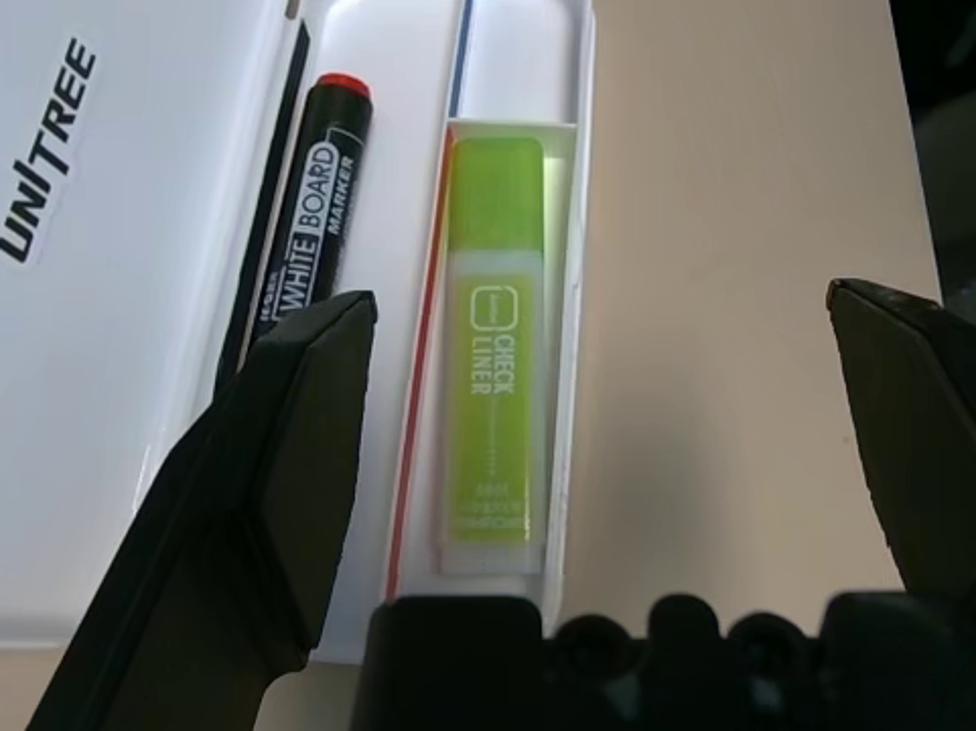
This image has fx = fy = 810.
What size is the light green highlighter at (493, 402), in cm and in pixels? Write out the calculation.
Physical span ≈ 11.1 cm
Edge pixels: (493, 139), (493, 573)
Span in the image = 573 − 139 = 434 px
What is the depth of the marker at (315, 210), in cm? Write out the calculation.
Physical span ≈ 1.7 cm
Edge pixels: (282, 203), (347, 218)
Span in the image = √((347 − 282)² + (218 − 203)²) = 67 px
Depth = focal length × physical span / span in the image = 810 × 1.7 / 67 = 20.6 cm
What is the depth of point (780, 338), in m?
0.206
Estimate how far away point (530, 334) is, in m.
0.199
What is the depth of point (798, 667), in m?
0.062
